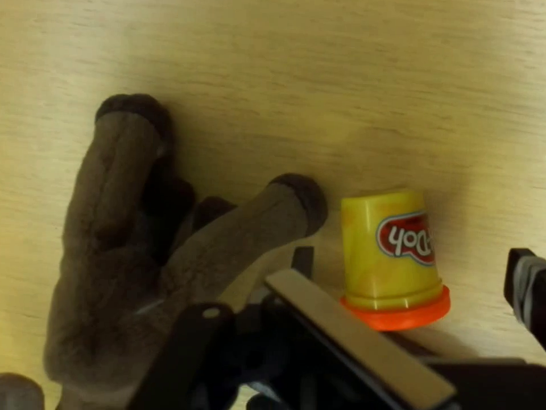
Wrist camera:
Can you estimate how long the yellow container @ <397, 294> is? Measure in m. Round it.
0.06 m
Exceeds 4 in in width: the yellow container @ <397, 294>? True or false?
False
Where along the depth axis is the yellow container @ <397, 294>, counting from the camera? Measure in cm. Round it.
18 cm
